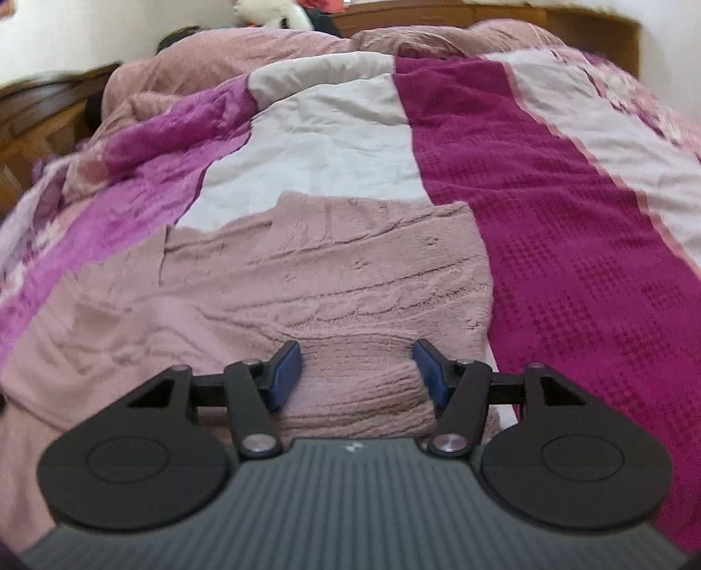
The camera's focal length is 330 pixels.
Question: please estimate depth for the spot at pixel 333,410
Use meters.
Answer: 0.11 m

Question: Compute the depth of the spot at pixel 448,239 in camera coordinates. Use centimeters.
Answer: 21 cm

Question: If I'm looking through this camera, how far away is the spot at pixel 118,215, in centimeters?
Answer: 43 cm

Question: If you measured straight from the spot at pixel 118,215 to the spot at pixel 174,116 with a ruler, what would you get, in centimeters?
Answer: 25 cm

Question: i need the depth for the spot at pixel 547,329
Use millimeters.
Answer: 155 mm

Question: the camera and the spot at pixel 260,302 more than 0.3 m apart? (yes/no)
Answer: No

